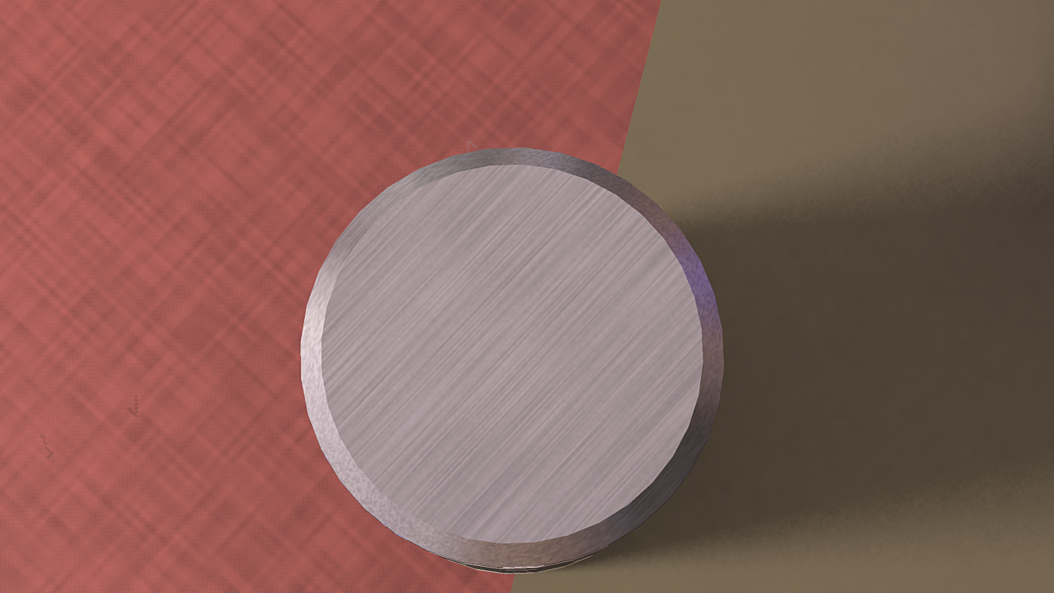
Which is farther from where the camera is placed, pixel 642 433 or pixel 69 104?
pixel 69 104

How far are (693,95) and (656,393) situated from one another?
0.454 feet

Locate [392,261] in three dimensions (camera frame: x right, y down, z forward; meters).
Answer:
(-0.023, -0.006, 0.333)

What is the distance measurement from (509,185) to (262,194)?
0.13 metres

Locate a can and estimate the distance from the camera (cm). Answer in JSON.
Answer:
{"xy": [512, 359], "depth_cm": 33.0}

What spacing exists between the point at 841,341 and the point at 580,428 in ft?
0.43

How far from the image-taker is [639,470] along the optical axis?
1.074 ft

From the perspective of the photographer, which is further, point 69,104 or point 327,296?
point 69,104

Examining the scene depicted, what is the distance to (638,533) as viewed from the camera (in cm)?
43.5

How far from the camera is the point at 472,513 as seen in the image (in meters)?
0.33

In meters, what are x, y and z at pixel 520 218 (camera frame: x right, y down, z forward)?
(-0.001, -0.014, 0.334)

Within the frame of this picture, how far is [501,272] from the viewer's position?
0.33m

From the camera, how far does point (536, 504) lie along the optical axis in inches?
12.85

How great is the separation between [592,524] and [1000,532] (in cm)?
14.6

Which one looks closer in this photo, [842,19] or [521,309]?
[521,309]

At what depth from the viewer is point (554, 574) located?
1.422 ft

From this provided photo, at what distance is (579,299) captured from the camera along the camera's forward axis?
332mm

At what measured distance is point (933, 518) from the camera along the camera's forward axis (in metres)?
0.43
